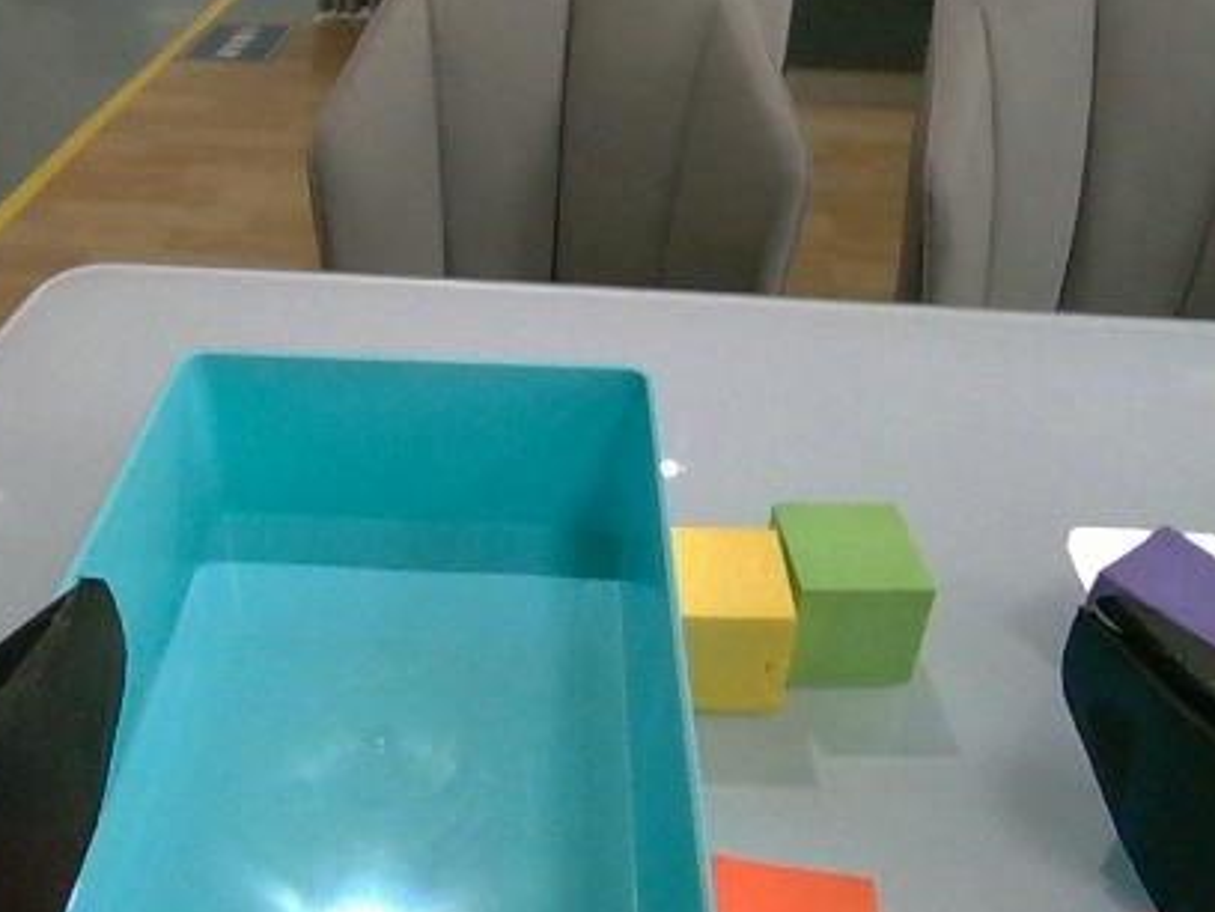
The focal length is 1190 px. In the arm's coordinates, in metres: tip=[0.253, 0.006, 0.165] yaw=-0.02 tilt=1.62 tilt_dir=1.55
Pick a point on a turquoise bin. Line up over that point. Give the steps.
Turquoise bin: at (397, 847)
Going straight down, the gripper lands: below the picture
Error right in the picture ≈ -0.032 m
Error up in the picture ≈ 0.261 m
Picture right, in the arm's axes = (cos(yaw), sin(yaw)) = (cos(-0.02), sin(-0.02)) = (1.000, -0.020)
Picture up, in the arm's axes = (-sin(yaw), cos(yaw)) = (0.020, 1.000)
Move = error right × picture right + error up × picture up = -0.032 × (1.000, -0.020) + 0.261 × (0.020, 1.000) = (-0.027, 0.262) m
Target = tip + move = (0.253, 0.006) + (-0.027, 0.262) = (0.226, 0.268) m
Length of the move = √((-0.027)² + 0.262²) = 0.263 m
Already lined up (within 0.02 m)? 0.263 ≥ 0.02, so no
